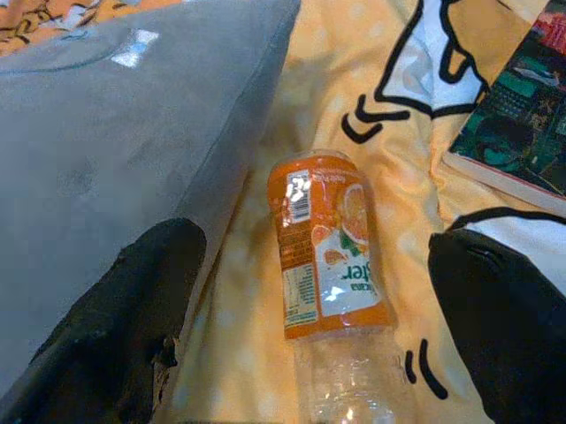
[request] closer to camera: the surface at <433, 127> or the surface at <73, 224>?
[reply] The surface at <73, 224> is nearer the lens.
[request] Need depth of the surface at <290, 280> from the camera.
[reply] Its depth is about 7.5 inches.
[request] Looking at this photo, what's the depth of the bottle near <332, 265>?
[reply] Maybe 7.1 inches.
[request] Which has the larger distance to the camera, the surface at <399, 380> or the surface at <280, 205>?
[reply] The surface at <280, 205>, it's more distant.
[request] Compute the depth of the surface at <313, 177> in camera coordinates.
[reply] The depth is 7.9 inches.
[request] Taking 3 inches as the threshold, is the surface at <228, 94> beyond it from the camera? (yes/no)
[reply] yes
